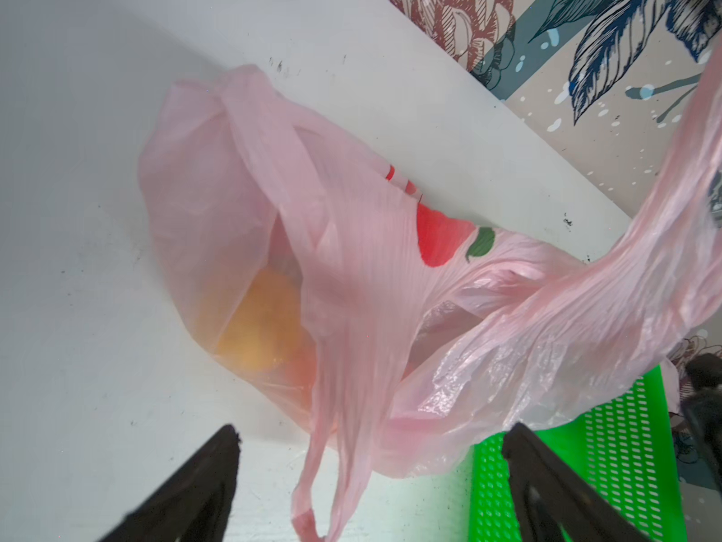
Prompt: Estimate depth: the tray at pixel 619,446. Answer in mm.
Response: Roughly 389 millimeters from the viewpoint.

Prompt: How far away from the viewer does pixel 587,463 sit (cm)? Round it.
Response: Close to 41 centimeters.

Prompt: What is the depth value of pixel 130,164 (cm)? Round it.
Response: 24 centimeters, roughly.

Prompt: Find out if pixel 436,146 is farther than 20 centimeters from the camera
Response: yes

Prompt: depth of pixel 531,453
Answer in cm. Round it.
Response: Pixel 531,453 sits about 8 centimeters away.

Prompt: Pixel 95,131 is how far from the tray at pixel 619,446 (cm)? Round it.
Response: They're about 64 centimeters apart.

